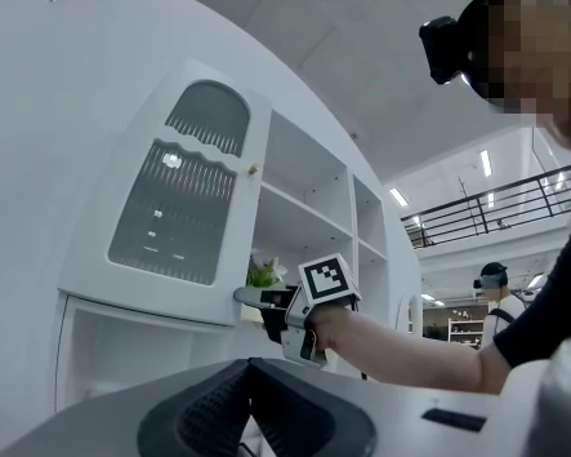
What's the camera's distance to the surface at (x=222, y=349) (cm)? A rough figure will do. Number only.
50

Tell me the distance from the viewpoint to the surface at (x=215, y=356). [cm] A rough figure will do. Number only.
47

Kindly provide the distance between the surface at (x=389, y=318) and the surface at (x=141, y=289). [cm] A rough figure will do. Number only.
88

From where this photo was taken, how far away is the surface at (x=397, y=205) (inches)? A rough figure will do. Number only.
238

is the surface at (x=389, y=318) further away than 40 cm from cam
Yep.

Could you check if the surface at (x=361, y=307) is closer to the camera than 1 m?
Yep.

